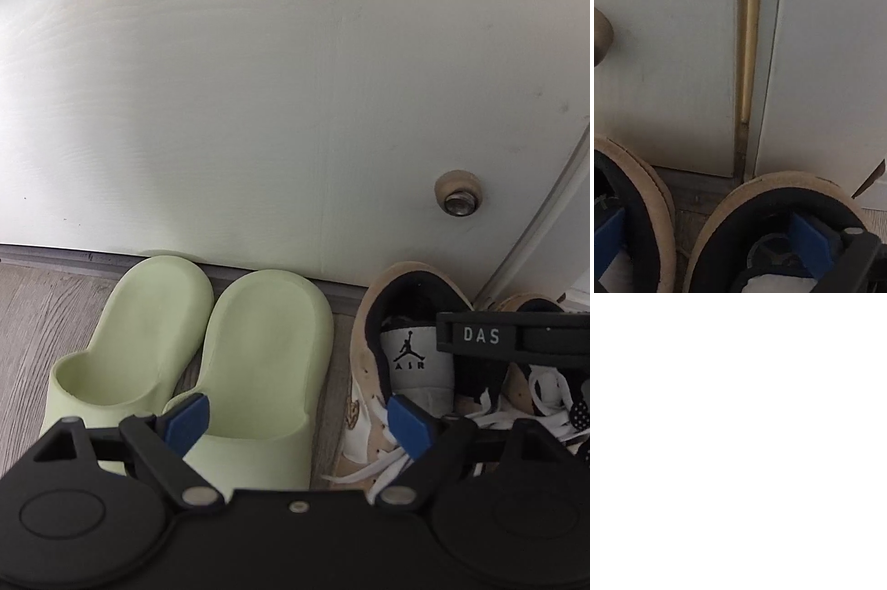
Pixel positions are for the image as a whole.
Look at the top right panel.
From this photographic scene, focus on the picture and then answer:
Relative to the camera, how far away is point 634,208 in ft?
0.463

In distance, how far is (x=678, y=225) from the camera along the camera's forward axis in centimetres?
22.7

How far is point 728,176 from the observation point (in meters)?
0.227

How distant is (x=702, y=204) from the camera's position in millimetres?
228

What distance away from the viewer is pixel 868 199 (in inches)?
8.92

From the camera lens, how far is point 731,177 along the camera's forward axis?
22.9cm

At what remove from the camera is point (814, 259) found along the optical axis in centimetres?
11.0

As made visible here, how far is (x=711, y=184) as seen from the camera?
0.231 metres
